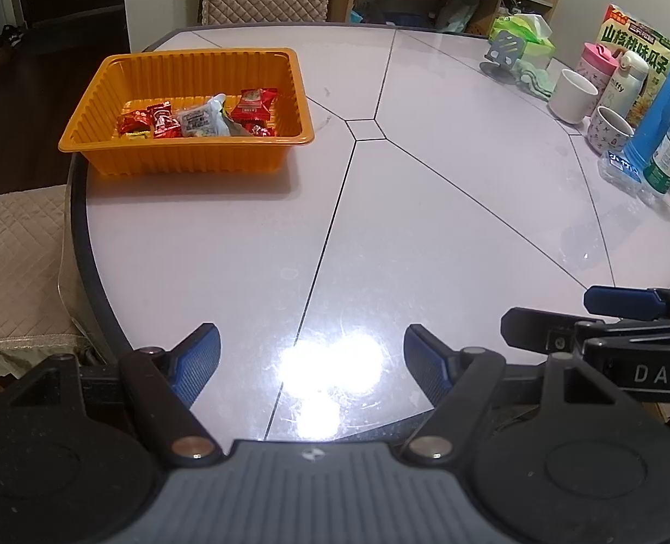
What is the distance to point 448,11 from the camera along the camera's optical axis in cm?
136.7

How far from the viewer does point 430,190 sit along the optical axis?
485 mm

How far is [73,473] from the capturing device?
48 millimetres

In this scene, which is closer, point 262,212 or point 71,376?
point 71,376

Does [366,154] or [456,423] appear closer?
[456,423]

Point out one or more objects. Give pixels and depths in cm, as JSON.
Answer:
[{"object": "orange tray", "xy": [192, 155], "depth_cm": 39.7}, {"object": "wrapped snacks", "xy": [200, 119], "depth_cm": 43.6}, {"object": "pale round tabletop", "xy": [431, 214], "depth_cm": 46.1}]

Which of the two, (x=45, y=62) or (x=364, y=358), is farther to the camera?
(x=45, y=62)

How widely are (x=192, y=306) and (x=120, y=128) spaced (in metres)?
0.279

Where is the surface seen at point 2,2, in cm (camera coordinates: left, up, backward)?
(239.4, 187.9, -166.7)

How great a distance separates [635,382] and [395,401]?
0.804 feet

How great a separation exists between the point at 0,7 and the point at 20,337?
2.893 meters

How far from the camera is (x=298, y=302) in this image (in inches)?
14.58

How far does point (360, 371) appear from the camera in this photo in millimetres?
343

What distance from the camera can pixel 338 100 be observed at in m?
0.565

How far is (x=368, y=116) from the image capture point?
55.2 cm

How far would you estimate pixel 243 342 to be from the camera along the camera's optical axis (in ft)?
1.114

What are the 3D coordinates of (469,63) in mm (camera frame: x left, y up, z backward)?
(-287, 425, -733)

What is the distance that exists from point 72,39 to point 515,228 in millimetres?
2811
